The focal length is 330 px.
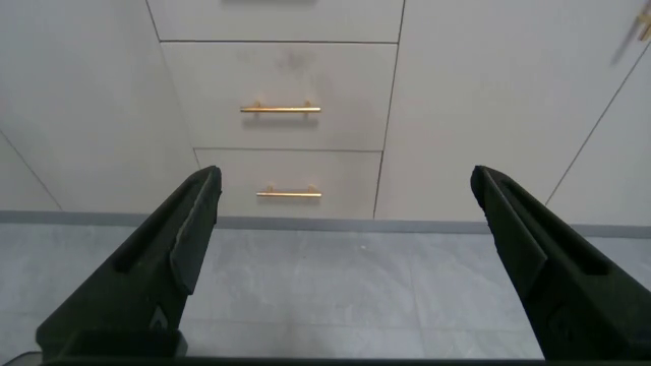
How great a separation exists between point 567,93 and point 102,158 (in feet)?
3.127

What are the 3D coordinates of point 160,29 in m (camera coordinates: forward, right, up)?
(0.541, -0.268, 0.253)

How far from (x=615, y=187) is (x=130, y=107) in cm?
105.3

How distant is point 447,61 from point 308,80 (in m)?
0.237

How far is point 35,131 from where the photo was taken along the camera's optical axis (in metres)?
0.703

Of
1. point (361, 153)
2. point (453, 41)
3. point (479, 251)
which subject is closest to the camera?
point (453, 41)

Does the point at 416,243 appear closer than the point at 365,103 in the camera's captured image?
No

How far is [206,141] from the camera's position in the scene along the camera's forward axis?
2.280ft

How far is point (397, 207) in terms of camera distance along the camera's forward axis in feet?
2.613

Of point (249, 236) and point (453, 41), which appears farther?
point (249, 236)

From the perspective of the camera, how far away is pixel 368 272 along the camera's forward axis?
0.839m

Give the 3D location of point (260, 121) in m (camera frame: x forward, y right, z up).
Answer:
(0.651, -0.122, 0.122)

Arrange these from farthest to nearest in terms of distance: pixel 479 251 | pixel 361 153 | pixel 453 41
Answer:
1. pixel 479 251
2. pixel 361 153
3. pixel 453 41

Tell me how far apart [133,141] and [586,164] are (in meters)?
0.967

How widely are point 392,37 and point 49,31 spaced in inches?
22.49

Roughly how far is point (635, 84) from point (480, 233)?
484mm

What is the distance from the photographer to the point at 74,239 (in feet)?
3.063

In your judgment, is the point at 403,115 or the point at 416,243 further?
the point at 416,243

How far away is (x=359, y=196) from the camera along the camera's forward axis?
0.778 meters

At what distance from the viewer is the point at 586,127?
63.0 cm

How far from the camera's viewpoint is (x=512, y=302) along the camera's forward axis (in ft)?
2.540

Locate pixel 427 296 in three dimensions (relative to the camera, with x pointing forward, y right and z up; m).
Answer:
(0.790, 0.250, -0.270)

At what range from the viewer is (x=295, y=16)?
51.6cm
